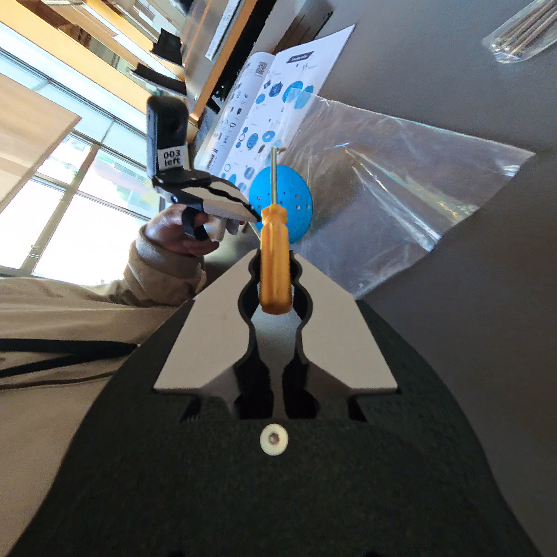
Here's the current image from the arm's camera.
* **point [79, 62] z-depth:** 127.8 in
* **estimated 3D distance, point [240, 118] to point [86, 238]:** 92.1 in
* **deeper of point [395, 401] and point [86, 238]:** Point [86, 238]
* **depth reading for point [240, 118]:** 18.6 in
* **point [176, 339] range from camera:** 3.1 in
